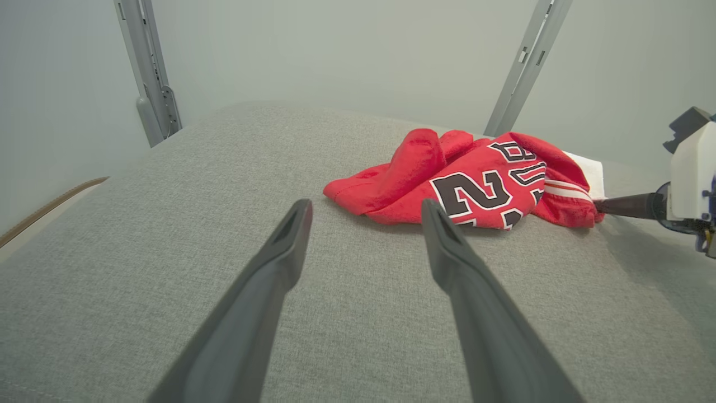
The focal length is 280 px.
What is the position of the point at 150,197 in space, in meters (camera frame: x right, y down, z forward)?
(-0.202, 0.005, 0.263)

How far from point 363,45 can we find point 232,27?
0.353 meters

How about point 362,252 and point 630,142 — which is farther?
point 630,142

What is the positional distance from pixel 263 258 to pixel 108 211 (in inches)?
10.57

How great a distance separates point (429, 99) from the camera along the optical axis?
770 mm

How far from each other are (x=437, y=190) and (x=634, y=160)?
938 millimetres

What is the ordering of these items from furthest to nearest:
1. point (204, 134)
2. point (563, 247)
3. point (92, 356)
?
1. point (204, 134)
2. point (563, 247)
3. point (92, 356)

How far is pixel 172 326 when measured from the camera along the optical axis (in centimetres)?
18.0

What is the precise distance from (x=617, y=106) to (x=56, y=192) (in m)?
1.340

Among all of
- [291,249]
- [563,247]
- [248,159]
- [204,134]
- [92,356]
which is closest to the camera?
[291,249]

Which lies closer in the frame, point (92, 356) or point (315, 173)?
point (92, 356)

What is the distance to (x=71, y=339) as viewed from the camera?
0.167 meters

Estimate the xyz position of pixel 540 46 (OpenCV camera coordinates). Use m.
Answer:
(0.460, -0.367, 0.665)

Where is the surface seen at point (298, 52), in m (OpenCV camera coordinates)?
(-0.158, -0.381, 0.739)

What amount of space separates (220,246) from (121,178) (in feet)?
0.563

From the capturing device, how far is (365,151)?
0.369 metres

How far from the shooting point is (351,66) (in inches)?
29.34

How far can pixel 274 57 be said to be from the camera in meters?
0.754

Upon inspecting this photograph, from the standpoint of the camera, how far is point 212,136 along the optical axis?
14.72 inches

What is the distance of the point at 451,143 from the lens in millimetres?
328

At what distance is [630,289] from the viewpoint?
9.38 inches

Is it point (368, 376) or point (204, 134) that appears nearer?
point (368, 376)

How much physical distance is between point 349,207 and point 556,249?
0.209 m
